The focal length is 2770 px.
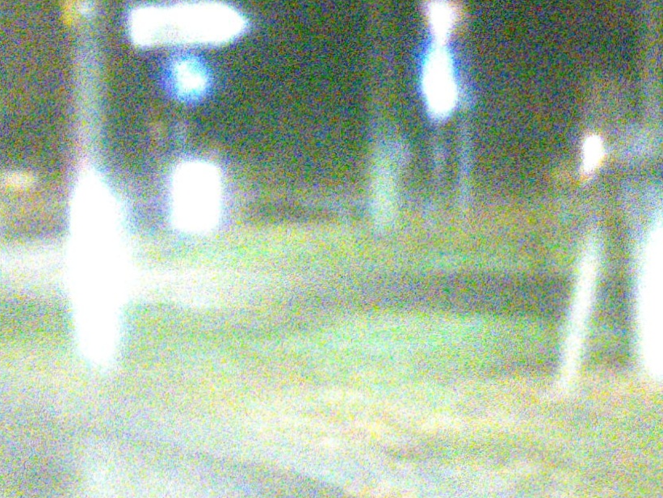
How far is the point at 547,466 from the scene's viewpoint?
12.0 meters

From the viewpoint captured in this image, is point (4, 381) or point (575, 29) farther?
point (575, 29)

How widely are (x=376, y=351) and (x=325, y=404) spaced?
3925mm

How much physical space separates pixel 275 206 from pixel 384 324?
15.6 meters

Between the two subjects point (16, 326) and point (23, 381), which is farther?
point (16, 326)

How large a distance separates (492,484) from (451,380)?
4484 millimetres

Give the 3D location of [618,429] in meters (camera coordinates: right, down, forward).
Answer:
(1.36, 0.85, 13.29)

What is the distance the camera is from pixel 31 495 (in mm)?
12041

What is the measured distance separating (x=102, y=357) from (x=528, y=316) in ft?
10.4

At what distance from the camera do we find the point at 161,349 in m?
19.6

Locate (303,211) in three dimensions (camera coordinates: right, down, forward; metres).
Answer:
(-0.37, -0.49, 36.40)

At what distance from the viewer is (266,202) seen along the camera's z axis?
3647cm

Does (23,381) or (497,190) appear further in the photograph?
(497,190)

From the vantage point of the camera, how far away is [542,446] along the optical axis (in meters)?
12.7

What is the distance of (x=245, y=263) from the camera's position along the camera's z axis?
31160 millimetres

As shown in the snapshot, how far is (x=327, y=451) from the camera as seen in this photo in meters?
12.8

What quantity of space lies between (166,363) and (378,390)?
288cm

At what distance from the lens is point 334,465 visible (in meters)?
12.5

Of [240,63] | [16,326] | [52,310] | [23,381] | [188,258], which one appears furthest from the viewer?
[240,63]

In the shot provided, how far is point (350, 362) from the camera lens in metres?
17.8

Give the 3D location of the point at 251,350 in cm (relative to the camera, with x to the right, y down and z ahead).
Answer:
(-56, 70, 1939)

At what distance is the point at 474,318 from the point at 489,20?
26.7m

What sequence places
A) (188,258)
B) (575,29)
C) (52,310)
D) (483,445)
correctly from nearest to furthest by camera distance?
(483,445) < (52,310) < (188,258) < (575,29)
